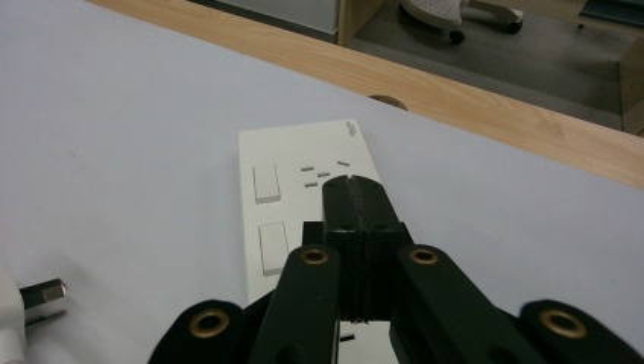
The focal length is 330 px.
The segment joining the power strip located at (304,205) and the spot at (295,272) has a length of 124 millimeters.
Measured from the camera, the power strip located at (304,205) is 189 millimeters away.
From the lens, the spot at (532,219) is about 216 millimeters away.
Going straight from the spot at (532,219) to the spot at (228,247) covers 196 millimeters.
The spot at (596,69) has a depth from the camera of 1482 millimeters.
Depth-wise, of the spot at (196,258) and the spot at (295,272), the nearer is the spot at (295,272).
Relative to the camera, the spot at (228,247) sits at a depth of 198 millimeters.
